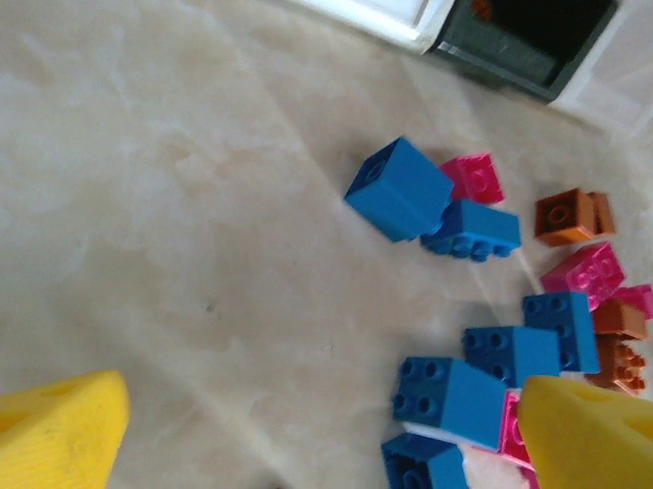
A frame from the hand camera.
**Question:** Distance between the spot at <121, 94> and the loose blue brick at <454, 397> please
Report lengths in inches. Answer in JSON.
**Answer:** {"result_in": 7.6}

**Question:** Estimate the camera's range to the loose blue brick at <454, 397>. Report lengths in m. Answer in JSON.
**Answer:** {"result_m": 0.177}

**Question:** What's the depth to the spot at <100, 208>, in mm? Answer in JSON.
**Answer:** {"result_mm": 151}

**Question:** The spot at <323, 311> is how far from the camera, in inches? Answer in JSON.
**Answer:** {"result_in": 7.5}

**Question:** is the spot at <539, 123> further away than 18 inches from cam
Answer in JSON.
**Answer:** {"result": false}

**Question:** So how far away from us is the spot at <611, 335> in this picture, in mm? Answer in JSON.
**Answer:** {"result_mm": 282}

